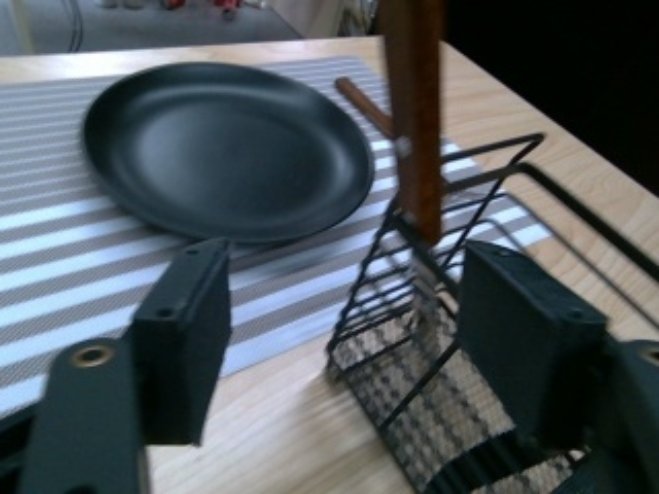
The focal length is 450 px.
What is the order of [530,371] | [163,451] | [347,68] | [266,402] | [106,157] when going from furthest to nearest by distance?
[347,68], [106,157], [266,402], [163,451], [530,371]

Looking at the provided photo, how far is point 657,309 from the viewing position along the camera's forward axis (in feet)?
1.174

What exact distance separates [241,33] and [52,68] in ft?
5.772

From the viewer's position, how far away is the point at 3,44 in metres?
1.477

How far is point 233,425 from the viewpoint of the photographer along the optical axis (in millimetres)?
217

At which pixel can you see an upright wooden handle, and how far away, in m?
(414, 101), 0.147 m

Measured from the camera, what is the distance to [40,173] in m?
0.291

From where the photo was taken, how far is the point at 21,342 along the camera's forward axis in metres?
0.215

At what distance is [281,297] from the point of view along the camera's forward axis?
273 millimetres

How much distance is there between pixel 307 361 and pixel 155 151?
0.192m

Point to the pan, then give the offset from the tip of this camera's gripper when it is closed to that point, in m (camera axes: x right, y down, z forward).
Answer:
[229, 145], offset (-0.083, -0.088, 0.235)

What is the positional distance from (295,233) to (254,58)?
0.878ft

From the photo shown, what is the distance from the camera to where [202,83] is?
374mm

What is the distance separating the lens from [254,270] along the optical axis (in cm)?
28.2

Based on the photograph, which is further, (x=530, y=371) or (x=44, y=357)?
(x=44, y=357)

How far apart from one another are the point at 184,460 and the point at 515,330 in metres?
0.176

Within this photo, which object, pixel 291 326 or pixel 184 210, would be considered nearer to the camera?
pixel 291 326

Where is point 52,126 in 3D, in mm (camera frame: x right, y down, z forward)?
(-209, -91, 324)

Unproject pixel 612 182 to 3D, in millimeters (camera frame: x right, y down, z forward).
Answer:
(290, -67, 472)
